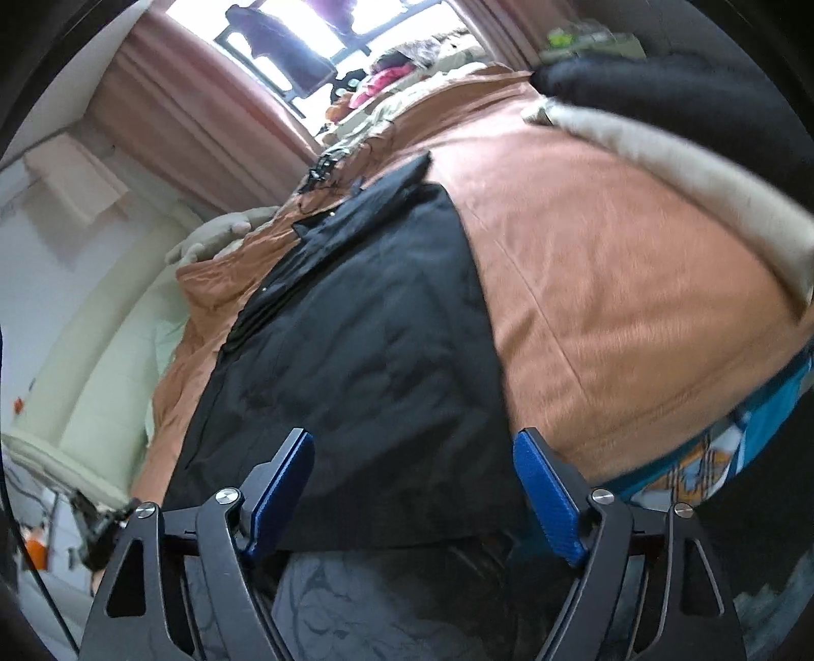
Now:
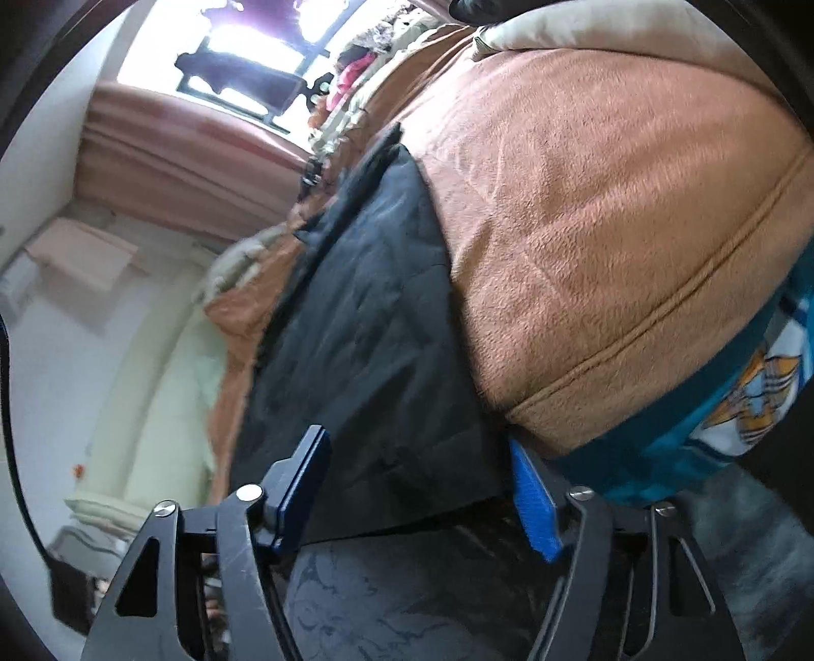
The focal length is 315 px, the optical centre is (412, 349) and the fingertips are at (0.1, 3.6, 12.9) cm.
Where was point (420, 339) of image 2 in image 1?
[465, 398]
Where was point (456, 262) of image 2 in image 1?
[500, 337]
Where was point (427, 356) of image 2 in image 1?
[472, 414]
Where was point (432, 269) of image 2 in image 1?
[480, 338]
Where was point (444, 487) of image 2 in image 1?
[474, 516]
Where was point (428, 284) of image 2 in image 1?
[475, 351]
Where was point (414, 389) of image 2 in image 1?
[458, 438]
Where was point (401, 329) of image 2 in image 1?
[447, 383]
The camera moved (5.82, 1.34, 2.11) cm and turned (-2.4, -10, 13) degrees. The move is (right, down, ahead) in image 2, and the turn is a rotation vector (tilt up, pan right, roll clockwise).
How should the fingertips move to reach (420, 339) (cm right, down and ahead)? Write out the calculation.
In image 1: (465, 398)
Lens distortion: small
Without the rotation = (465, 398) rotated by (2.4, 10, -13) degrees = (532, 367)
Parallax in x = 532 - 420 = 112 px
Pixels from centre = 532 - 412 = 120 px
Depth = (focal length * move right - pixels from centre * move ahead) / parallax = (315 * 5.82 - 120 * 2.11) / 112 = (1833.3 - 253.2) / 112 = 1580.1 / 112 = 14.1 cm
Right of the camera = (x - centre x) * depth / focal length = (420 - 412) * 14.1 / 315 = 0.4 cm
Down from the camera = (y - centre y) * depth / focal length = (339 - 349) * 14.1 / 315 = -0.4 cm
From the fingertips = (right, down, depth) - fingertips = (0.4, -0.4, 14.1) - (0.1, 3.6, 12.9) = (0.3, -4.0, 1.2) cm
Would the fingertips close on that exact spot? no
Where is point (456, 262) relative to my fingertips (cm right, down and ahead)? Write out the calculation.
In image 1: (500, 337)
Lens distortion: small
Without the rotation = (500, 337) rotated by (2.4, 10, -13) degrees = (556, 295)
Parallax in x = 556 - 456 = 100 px
Pixels from centre = 556 - 412 = 144 px
Depth = (focal length * move right - pixels from centre * move ahead) / parallax = (315 * 5.82 - 144 * 2.11) / 100 = (1833.3 - 303.84) / 100 = 1529.46 / 100 = 15.3 cm
Right of the camera: about 2.2 cm
Down from the camera: about -4.4 cm
From the fingertips = (right, down, depth) - fingertips = (2.2, -4.4, 15.3) - (0.1, 3.6, 12.9) = (2.1, -8.0, 2.4) cm
Would the fingertips close on that exact spot? no
